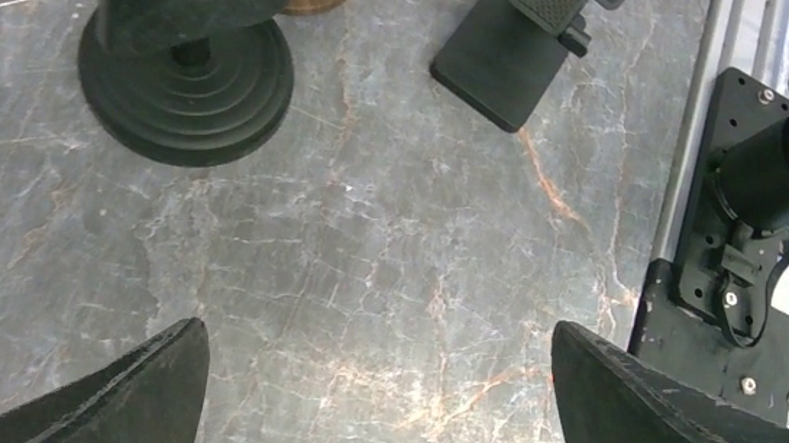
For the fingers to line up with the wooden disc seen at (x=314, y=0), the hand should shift 4.2cm to the left.
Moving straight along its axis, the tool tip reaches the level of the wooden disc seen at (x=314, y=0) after 28.0cm.
